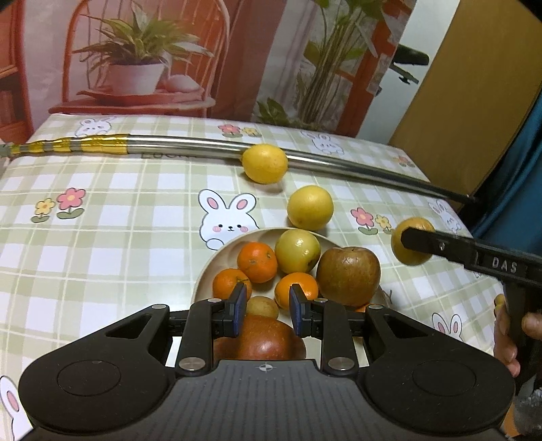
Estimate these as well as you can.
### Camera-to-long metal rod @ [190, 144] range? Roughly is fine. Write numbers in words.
Thirty-three centimetres.

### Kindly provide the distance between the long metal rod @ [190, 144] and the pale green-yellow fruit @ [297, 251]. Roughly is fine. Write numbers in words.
Twenty-two centimetres.

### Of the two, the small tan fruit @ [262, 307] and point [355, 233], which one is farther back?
Point [355, 233].

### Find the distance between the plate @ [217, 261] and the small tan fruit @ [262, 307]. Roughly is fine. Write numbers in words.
Six centimetres.

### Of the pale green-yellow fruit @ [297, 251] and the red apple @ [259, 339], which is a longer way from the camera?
The pale green-yellow fruit.

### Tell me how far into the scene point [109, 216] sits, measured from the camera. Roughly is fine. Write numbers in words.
Twenty-four centimetres.

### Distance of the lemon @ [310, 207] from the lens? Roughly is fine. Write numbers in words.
Twenty-eight centimetres.

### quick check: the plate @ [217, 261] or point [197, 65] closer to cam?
The plate @ [217, 261].

